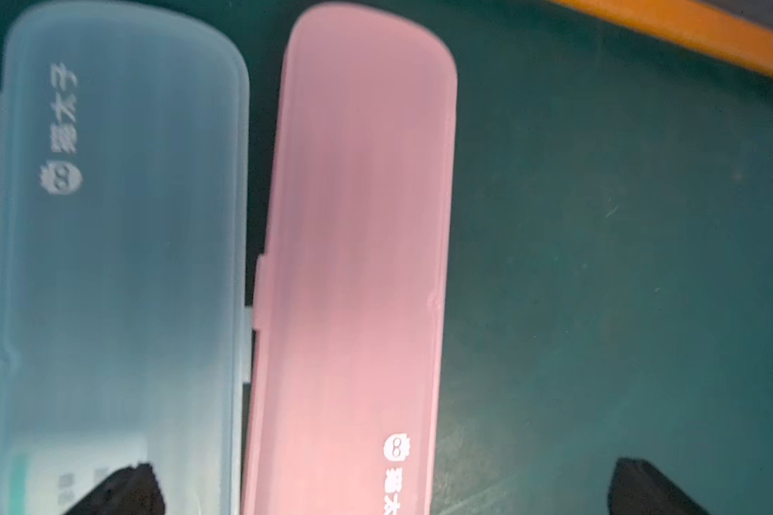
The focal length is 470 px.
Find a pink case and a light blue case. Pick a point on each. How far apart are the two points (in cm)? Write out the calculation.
Pink case: pixel (349, 284), depth ≈ 18.0 cm
Light blue case: pixel (115, 339), depth ≈ 15.4 cm
Offset across the image ≈ 7.5 cm
Depth offset = 18.0 - 15.4 = 2.6 cm
Distance = √(offset across the image² + depth offset²) = √(7.5² + 2.6²) = 7.9 cm
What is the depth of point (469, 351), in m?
0.215
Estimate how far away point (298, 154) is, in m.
0.175
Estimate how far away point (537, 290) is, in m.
0.230
